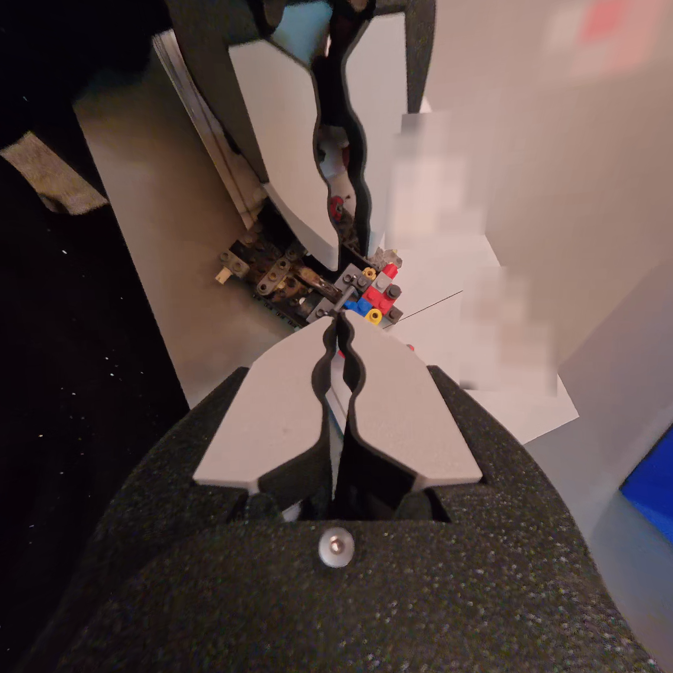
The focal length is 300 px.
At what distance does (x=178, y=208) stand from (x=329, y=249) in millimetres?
98

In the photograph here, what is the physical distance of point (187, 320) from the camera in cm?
17.2

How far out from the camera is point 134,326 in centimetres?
18.1

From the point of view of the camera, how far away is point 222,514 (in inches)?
2.29

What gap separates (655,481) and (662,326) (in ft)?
0.302

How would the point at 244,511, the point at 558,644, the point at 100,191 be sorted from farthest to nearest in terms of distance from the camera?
1. the point at 100,191
2. the point at 244,511
3. the point at 558,644

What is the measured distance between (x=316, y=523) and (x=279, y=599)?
1.2 cm

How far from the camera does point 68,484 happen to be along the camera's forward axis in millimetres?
163

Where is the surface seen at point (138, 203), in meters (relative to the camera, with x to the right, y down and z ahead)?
(-0.114, -0.077, 0.176)

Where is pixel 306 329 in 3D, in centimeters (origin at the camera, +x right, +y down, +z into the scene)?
(-1.1, -0.2, 11.5)

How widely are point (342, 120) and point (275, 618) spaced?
16.2 centimetres

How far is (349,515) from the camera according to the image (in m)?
0.163

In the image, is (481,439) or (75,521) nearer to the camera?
(481,439)

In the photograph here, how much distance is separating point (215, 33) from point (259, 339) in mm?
123

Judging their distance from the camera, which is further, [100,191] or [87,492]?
[100,191]

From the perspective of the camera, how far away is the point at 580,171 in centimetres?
18.8

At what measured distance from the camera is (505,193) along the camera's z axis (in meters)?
0.185

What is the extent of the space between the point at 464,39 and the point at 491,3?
0.105ft

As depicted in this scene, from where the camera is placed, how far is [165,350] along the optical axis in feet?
0.581

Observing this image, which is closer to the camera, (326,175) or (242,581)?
(242,581)

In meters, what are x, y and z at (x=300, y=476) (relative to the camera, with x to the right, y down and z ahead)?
(-0.008, 0.033, 0.069)

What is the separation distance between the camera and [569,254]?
0.183 metres

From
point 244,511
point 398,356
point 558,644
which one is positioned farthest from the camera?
point 398,356
